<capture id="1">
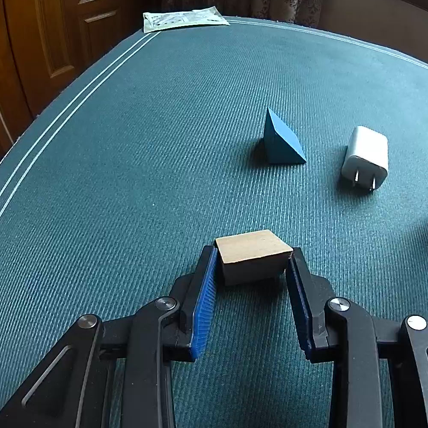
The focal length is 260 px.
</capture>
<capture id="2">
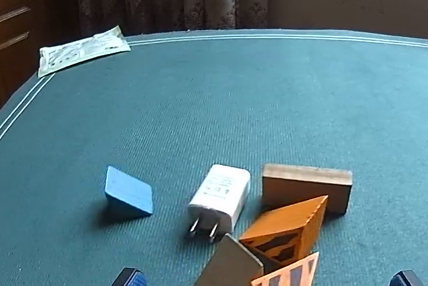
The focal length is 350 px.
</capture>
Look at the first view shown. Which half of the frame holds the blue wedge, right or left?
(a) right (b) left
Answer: (a)
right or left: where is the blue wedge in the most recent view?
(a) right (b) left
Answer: (b)
